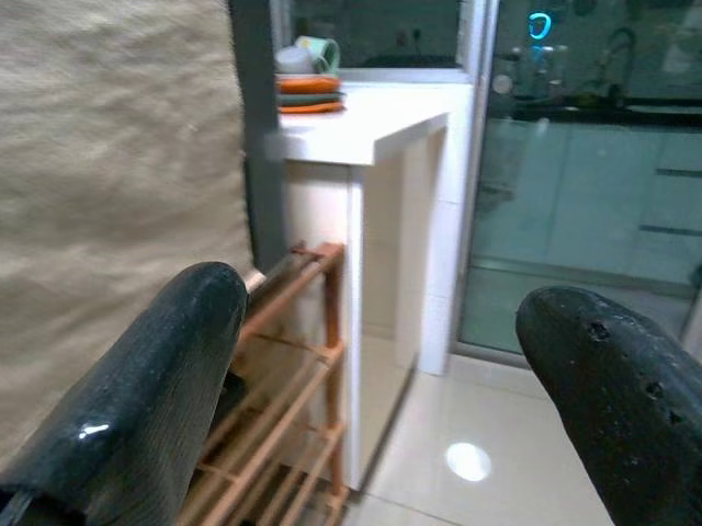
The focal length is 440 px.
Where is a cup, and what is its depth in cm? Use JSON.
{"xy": [325, 52], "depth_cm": 90.2}
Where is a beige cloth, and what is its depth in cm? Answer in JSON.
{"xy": [123, 185], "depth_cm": 29.8}
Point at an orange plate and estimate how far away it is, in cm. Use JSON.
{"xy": [305, 84], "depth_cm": 86.8}
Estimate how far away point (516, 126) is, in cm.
107.6
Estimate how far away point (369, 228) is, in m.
0.685
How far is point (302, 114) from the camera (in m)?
0.882
